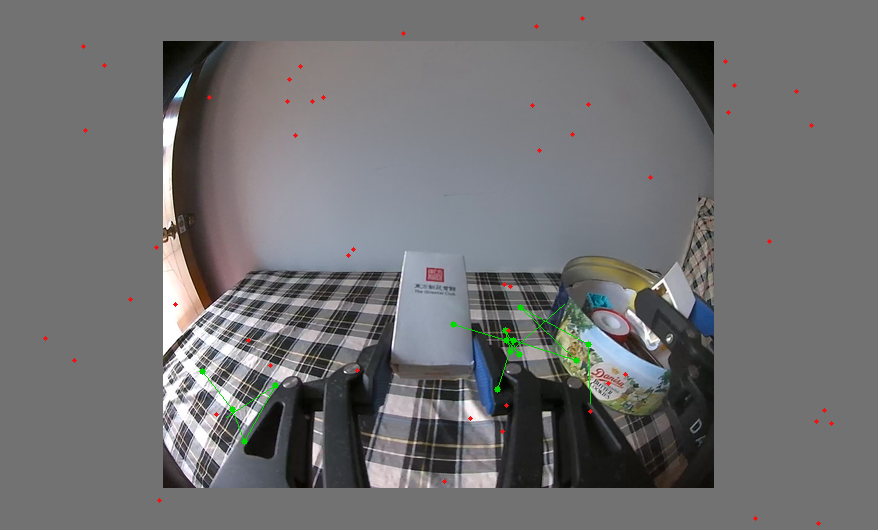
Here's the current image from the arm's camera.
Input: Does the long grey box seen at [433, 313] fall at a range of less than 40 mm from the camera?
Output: No
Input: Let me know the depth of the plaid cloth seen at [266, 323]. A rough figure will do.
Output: I'd estimate 242 mm.
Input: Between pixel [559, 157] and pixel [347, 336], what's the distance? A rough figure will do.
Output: 421 mm
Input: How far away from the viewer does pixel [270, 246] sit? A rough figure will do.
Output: The depth is 385 mm.
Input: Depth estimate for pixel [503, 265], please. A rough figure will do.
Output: About 369 mm from the camera.
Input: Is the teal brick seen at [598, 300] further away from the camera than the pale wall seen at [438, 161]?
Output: No
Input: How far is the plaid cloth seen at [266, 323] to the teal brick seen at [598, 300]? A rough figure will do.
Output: Around 462 mm.
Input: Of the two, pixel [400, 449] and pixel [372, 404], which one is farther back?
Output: I'd go with pixel [400, 449].
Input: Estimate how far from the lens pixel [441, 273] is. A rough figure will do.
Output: Maybe 125 mm.
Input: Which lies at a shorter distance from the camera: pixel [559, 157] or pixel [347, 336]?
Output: pixel [347, 336]
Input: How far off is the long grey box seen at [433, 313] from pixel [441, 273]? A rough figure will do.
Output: Roughly 28 mm in a straight line.
